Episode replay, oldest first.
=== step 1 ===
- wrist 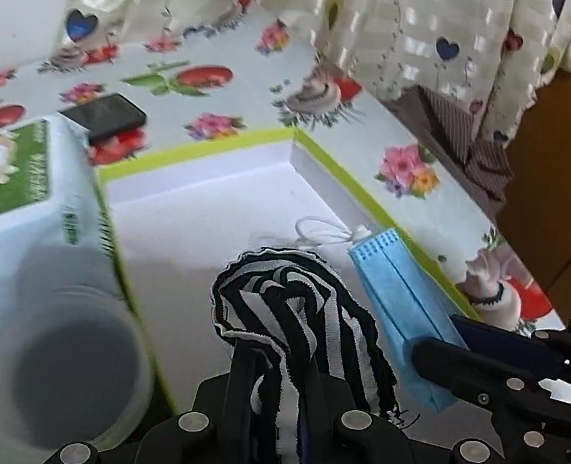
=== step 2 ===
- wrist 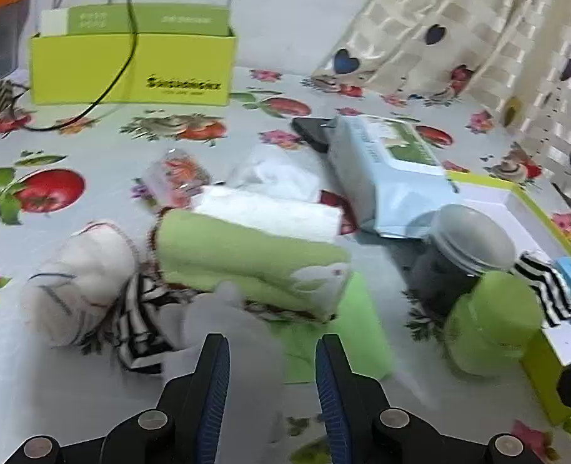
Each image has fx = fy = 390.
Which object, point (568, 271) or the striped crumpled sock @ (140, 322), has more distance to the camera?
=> point (568, 271)
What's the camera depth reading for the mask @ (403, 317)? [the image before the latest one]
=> approximately 152 mm
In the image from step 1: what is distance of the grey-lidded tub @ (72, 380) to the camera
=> approximately 116 mm
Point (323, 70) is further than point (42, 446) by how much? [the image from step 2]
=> approximately 583 mm
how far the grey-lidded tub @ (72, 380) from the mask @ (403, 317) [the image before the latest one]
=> approximately 132 mm
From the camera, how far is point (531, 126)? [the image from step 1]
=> approximately 768 mm
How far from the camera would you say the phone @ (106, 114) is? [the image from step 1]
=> approximately 324 mm
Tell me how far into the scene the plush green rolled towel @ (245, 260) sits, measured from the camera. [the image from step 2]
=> approximately 207 mm
